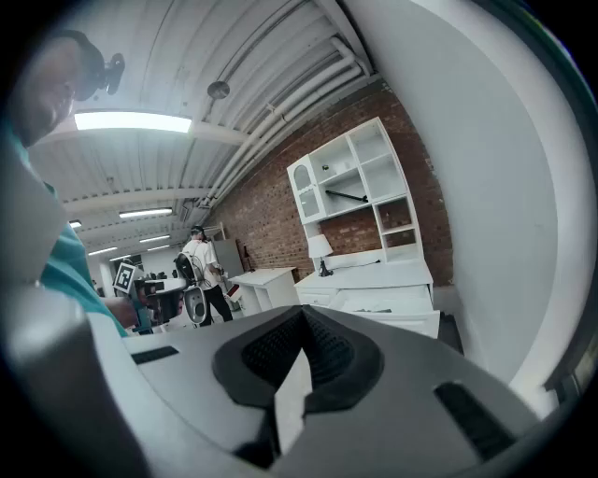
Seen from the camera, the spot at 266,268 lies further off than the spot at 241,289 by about 0.41 m.
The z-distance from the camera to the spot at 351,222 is 1.47 m.
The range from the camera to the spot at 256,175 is 2.32 m.
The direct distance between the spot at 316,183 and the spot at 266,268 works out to 1.86 m.
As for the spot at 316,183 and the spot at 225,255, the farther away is the spot at 225,255.
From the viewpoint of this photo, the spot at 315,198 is 1.33 m away.
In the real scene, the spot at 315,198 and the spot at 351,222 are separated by 0.48 m, point to point.
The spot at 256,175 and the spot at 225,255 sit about 1.74 m from each other.
